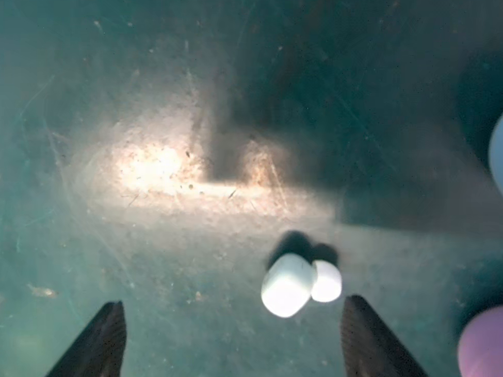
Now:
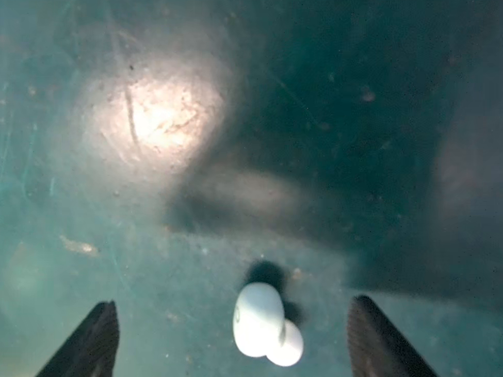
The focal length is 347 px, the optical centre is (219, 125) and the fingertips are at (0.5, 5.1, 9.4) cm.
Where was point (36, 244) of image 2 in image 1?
[10, 293]
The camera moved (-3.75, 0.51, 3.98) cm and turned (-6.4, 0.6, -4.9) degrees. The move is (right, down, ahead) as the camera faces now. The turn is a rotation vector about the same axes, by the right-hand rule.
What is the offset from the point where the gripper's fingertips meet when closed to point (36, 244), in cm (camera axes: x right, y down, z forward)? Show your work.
In image 1: (10, 293)
Lens distortion: small
Without the rotation = (10, 293) rotated by (6.4, -0.6, 4.9) degrees = (3, 231)
Disparity in x = 3 − 36 = -33 px
Pixels from centre = 3 − 219 = -216 px
Depth = (focal length × move right − pixels from centre × move ahead) / disparity = (347 × (-3.75) − (-216) × 3.98) / (-33) = (-1301.25 − (-859.68)) / (-33) = -441.57 / (-33) = 13.4 cm
Right of the camera ≈ -7.1 cm
Down from the camera ≈ 4.3 cm
From the fingertips = (right, down, depth) − fingertips = (-7.1, 4.3, 13.4) − (0.5, 5.1, 9.4) = (-7.6, -0.8, 4.0) cm
Would closing now pinch that exact spot? no
